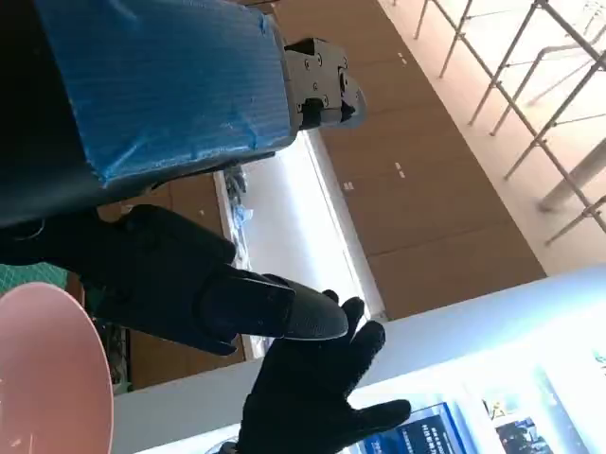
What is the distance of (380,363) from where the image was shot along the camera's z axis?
1.014 meters

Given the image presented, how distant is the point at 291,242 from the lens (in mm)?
2176

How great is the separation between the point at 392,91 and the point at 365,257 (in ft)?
4.101

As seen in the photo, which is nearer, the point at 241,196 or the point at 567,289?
the point at 567,289

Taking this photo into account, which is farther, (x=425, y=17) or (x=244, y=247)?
(x=425, y=17)

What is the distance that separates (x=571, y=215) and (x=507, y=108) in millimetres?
941

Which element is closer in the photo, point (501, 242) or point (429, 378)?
point (429, 378)

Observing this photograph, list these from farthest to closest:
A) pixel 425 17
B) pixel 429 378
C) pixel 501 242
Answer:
pixel 425 17
pixel 501 242
pixel 429 378

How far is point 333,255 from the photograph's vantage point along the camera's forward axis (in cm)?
211.4

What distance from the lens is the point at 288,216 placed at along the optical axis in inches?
89.11

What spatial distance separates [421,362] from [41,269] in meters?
0.913

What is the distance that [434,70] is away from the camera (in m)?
3.101

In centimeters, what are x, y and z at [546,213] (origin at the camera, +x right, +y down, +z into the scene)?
(159.9, -10.5, 240.3)

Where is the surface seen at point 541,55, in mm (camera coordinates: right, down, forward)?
(1740, -1267, 2672)

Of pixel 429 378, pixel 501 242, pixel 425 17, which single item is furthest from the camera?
pixel 425 17

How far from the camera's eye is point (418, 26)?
10.921 ft

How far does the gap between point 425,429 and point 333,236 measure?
1.255 meters

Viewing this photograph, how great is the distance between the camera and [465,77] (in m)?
3.028

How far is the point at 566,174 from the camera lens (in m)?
2.348

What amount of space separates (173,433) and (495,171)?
251.6 centimetres

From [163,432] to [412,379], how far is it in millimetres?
680

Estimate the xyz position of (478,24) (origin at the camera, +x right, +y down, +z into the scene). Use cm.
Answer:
(149.9, -174.2, 311.7)

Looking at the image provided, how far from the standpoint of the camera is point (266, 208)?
2.304 meters
